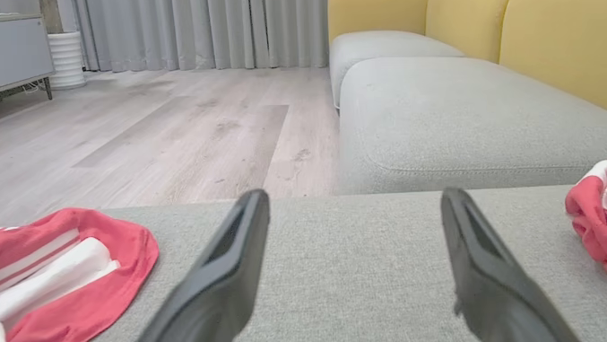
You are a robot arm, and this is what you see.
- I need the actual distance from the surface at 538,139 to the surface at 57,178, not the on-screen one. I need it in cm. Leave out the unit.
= 152.6
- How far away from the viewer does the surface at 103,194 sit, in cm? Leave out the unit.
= 143.6
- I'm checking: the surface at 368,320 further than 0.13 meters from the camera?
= Yes.
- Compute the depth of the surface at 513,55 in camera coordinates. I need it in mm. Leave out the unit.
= 1467
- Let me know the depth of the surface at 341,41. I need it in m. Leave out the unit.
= 2.400
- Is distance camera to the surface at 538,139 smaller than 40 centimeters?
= No.
